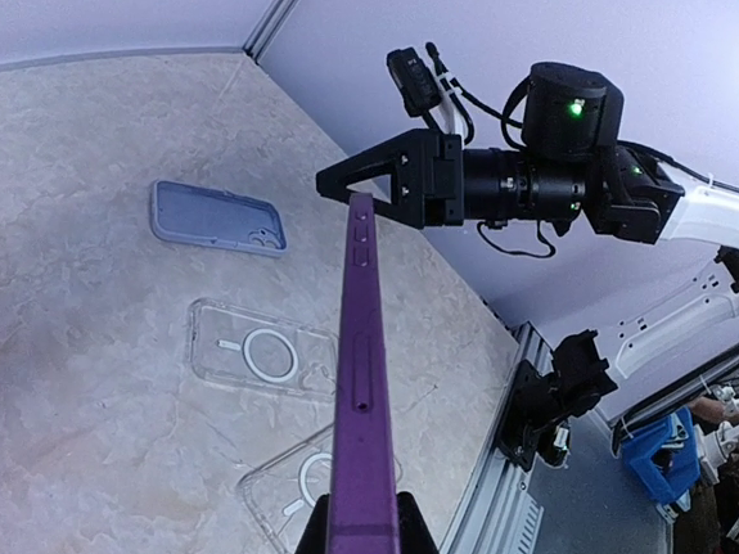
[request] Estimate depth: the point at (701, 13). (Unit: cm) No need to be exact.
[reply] about 46cm
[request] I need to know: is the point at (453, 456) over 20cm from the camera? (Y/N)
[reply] Y
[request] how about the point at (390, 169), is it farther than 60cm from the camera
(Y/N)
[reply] N
